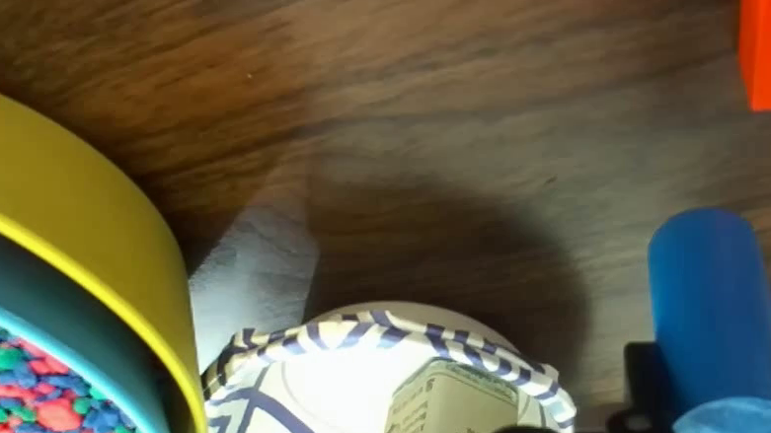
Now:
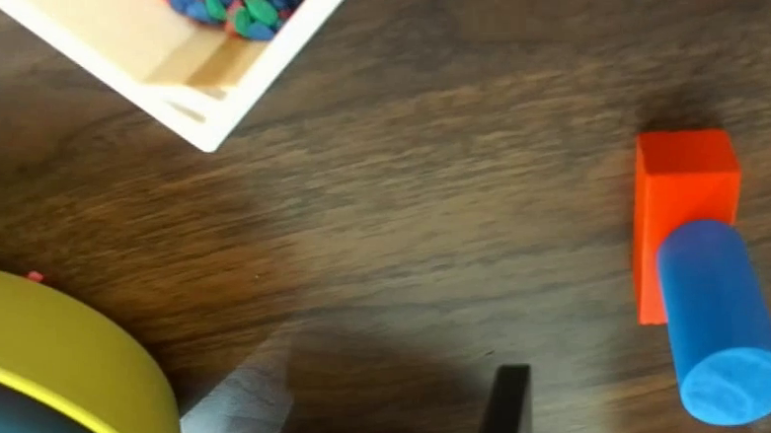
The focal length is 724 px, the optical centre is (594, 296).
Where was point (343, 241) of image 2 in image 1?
[351, 16]
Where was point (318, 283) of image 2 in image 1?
[327, 83]
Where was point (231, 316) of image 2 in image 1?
[228, 134]
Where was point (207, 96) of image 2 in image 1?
out of view
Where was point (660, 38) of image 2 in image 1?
out of view
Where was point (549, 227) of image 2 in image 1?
out of view
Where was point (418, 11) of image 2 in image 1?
out of view
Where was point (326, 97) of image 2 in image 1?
out of view
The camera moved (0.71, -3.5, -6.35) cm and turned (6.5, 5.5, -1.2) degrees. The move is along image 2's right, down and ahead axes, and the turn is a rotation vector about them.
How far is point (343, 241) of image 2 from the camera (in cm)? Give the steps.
Same point in image 1: (351, 16)
Lens distortion: small
Corrected for the turn = (351, 16) rotated by (-6.5, -5.5, 1.2) degrees = (287, 93)
Shift in y = 93 - 241 = -148 px
Pixels from centre = 93 - 296 = -203 px
Depth = (focal length * move down - pixels from centre * move ahead) / shift = (724 * (-3.5) - (-203) * (-6.35)) / (-148) = (-2534 - 1289.05) / (-148) = -3823.05 / (-148) = 25.8 cm
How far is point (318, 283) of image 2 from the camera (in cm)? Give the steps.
Same point in image 1: (327, 83)
Lens distortion: small
Corrected for the turn = (327, 83) rotated by (-6.5, -5.5, 1.2) degrees = (257, 157)
Shift in y = 157 - 283 = -126 px
Pixels from centre = 157 - 296 = -139 px
Depth = (focal length * move down - pixels from centre * move ahead) / shift = (724 * (-3.5) - (-139) * (-6.35)) / (-126) = (-2534 - 882.65) / (-126) = -3416.65 / (-126) = 27.1 cm
